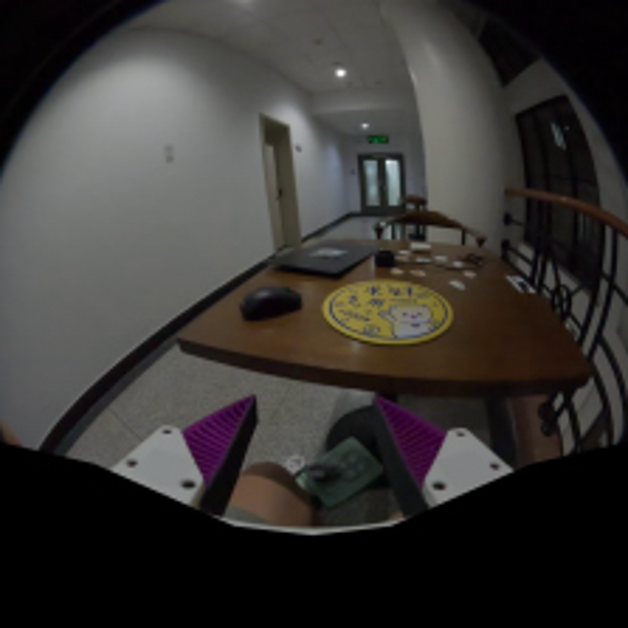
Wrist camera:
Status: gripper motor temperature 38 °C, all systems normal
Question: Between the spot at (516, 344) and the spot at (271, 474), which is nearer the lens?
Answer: The spot at (516, 344).

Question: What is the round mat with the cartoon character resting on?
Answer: It is resting on the wooden table.

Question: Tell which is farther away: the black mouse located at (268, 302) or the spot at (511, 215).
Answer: The spot at (511, 215).

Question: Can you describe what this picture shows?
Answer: A gripper with purple-lined fingers faces a wooden table holding a computer mouse, a round yellow cartoon mat and some small items, in a white-walled hallway with a railing on the right.

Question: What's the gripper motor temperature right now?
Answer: 38 °C

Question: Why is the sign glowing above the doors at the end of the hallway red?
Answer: It's actually green, not red.

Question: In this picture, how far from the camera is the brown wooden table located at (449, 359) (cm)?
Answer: 27.1 cm.

